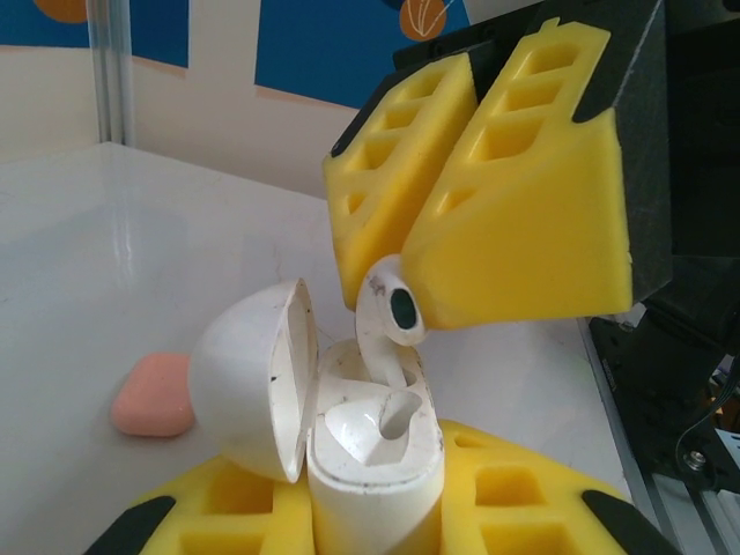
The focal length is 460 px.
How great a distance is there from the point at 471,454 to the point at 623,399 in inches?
14.08

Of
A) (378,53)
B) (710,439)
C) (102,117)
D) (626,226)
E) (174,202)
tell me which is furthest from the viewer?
(102,117)

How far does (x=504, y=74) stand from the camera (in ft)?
0.292

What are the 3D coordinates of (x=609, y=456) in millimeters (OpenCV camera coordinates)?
(167, 127, 316)

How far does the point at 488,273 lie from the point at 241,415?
0.041 metres

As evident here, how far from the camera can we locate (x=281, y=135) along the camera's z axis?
698mm

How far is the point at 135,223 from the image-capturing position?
0.484 metres

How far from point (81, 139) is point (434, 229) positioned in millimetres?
808

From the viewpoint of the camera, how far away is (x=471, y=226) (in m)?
0.066

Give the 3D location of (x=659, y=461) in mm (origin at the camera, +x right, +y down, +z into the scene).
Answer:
(197, 128, 307)

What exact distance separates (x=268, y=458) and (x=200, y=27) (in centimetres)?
75.5

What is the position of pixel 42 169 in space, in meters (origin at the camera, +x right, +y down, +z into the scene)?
(-0.411, -0.132, 0.562)

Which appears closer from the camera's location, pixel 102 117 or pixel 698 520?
pixel 698 520

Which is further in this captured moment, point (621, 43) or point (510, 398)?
point (510, 398)

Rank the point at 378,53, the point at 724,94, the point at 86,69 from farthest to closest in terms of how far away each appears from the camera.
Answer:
the point at 86,69
the point at 378,53
the point at 724,94

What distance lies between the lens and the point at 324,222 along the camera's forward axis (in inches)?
23.19

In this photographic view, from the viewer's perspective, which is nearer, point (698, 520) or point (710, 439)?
point (698, 520)

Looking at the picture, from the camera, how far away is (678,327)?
0.340 meters

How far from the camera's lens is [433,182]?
0.093 m

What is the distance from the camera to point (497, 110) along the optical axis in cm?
8.3

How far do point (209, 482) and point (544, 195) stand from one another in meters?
0.064

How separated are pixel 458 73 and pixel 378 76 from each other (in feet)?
1.902

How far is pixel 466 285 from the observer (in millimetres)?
70
